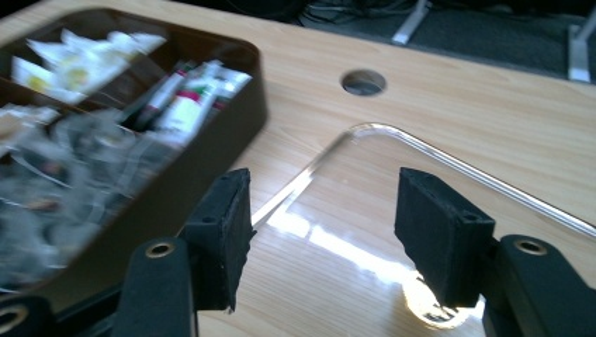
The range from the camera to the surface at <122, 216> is 6.8 in.
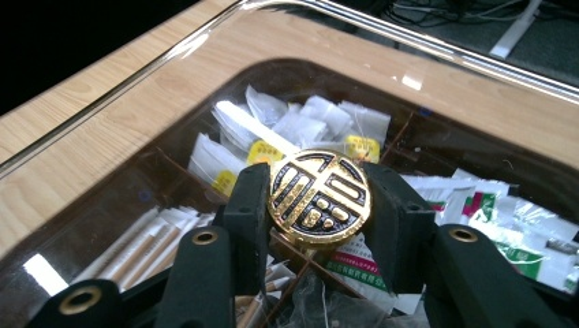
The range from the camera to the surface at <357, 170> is 3.7 in.
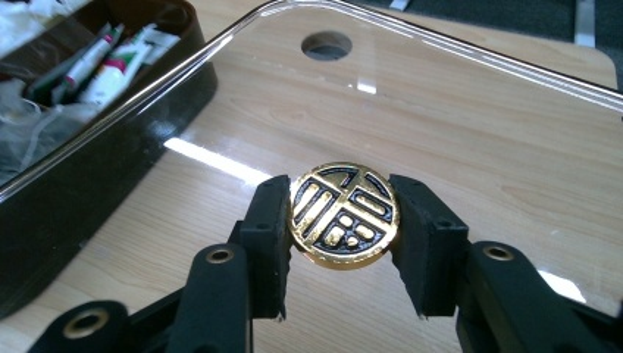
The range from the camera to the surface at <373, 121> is 10.2 in.
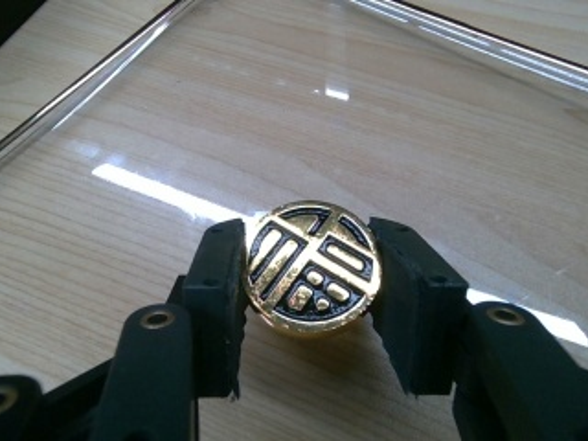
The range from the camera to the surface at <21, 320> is 4.7 in.
